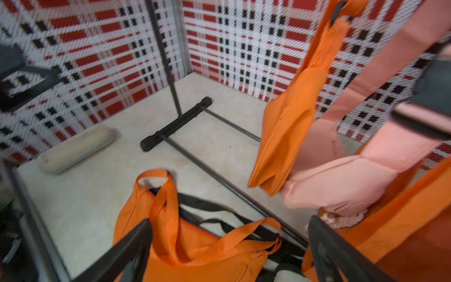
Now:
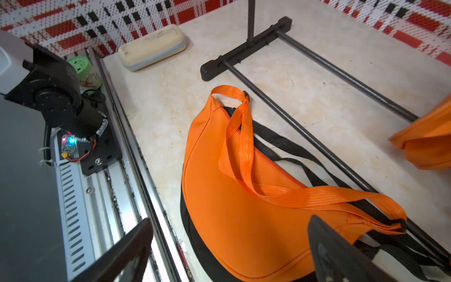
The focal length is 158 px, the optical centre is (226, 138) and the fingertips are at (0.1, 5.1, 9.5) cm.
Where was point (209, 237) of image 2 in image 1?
out of view
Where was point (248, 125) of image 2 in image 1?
[173, 199]
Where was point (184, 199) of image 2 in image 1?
out of view
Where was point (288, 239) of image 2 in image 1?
out of view
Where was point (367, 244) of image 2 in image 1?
[269, 270]
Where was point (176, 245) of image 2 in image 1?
out of view
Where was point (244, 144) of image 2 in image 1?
[170, 219]
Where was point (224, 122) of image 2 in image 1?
[149, 204]
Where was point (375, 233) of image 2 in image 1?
[272, 255]
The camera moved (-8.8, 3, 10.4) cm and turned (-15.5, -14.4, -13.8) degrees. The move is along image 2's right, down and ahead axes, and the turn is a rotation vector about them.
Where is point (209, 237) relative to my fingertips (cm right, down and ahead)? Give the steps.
In image 1: out of view, so can't triangulate
Depth ≈ 22.0 cm
Right of the camera ≈ -2.5 cm
Down from the camera ≈ 12.9 cm
Offset = (right, down, depth) - fingertips = (-2.5, 12.9, 22.0) - (0.1, 5.1, 9.5) = (-2.6, 7.8, 12.5) cm
Would closing now pinch that exact spot? no
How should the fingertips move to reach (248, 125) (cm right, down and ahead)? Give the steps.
In image 1: (173, 199)
Lens distortion: small
Without the rotation = (173, 199) rotated by (15.5, 14.4, 13.8) degrees = (209, 144)
Parallax in x = 209 - 248 = -39 px
Pixels from centre = 209 - 226 = -17 px
Depth = (focal length × move right - pixels from centre × move ahead) / parallax = (158 × (-8.8) - (-17) × 10.4) / (-39) = (-1390.4 - (-176.8)) / (-39) = -1213.6 / (-39) = 31.1 cm
Right of the camera ≈ 4.2 cm
Down from the camera ≈ -2.4 cm
Offset = (right, down, depth) - fingertips = (4.2, -2.4, 31.1) - (0.1, 5.1, 9.5) = (4.1, -7.5, 21.6) cm
Would closing now pinch that exact spot? no
